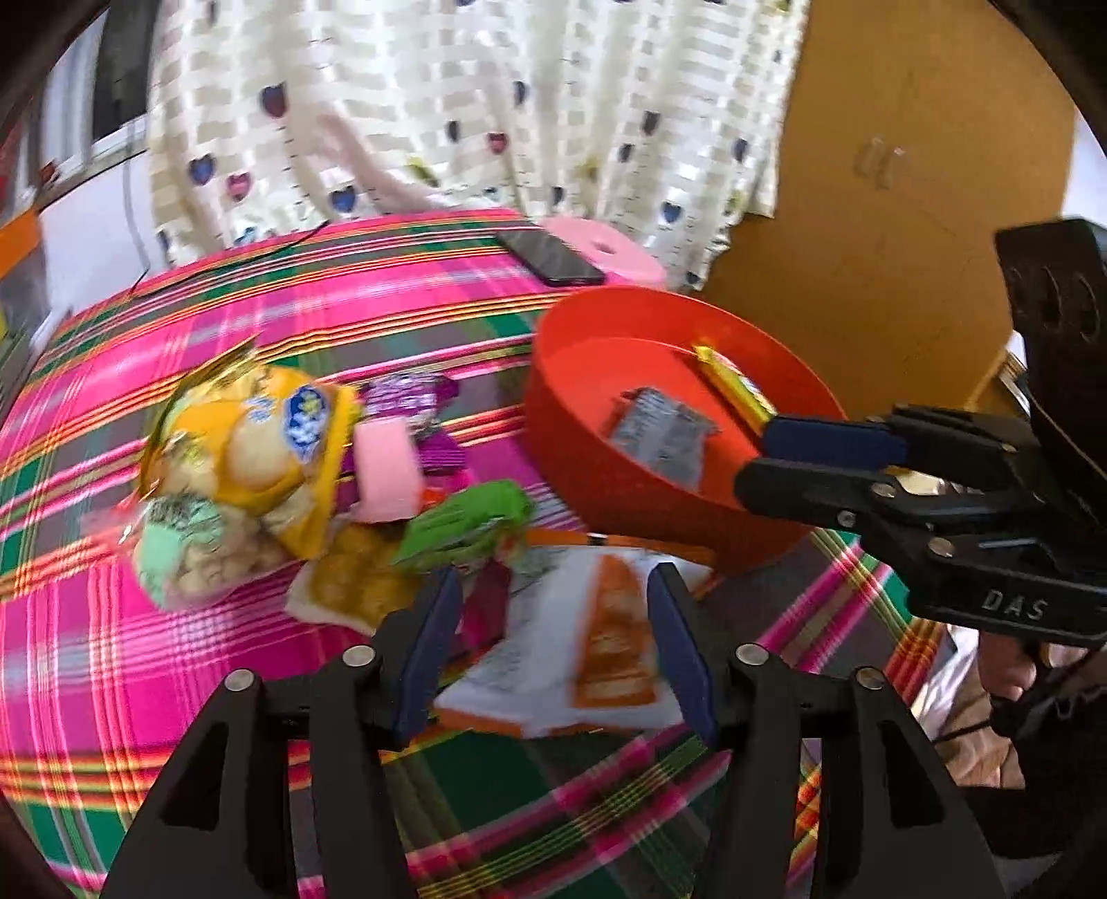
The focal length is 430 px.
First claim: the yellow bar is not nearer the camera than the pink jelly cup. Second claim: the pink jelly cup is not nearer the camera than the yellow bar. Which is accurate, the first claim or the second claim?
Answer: the first claim
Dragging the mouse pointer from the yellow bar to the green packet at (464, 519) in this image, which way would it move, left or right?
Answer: left
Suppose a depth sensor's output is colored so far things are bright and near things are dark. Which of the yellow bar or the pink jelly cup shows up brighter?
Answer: the yellow bar
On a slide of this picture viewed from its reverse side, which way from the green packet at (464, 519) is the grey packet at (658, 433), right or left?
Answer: left
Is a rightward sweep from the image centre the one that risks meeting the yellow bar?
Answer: yes
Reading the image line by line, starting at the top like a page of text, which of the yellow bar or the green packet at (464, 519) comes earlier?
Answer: the yellow bar
